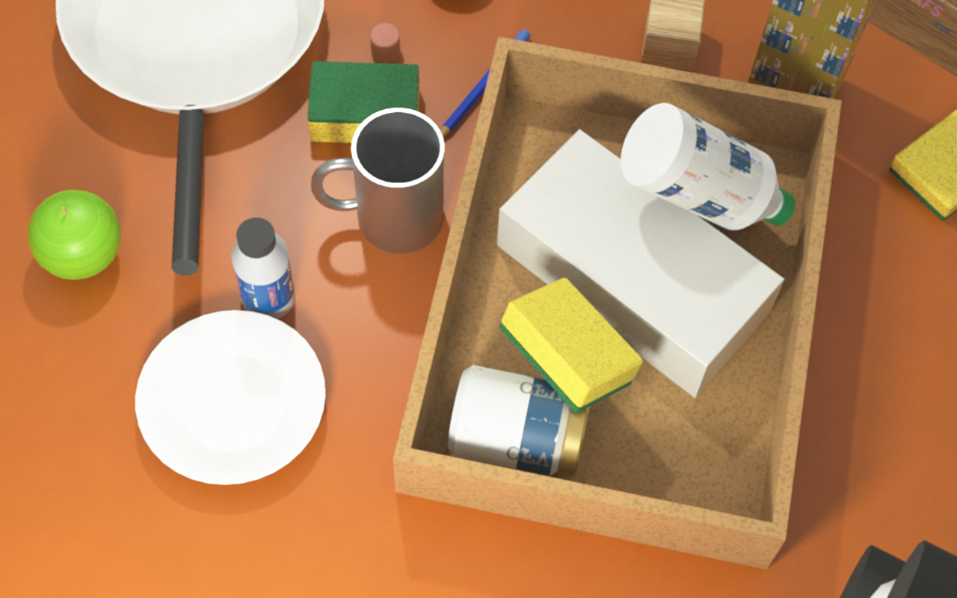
the box seen at (638,262) camera range: 1.29 meters
direct distance the surface at (240,84)–the sponge seen at (570,344): 0.42 meters
the cylinder seen at (385,42) observed depth: 1.43 meters
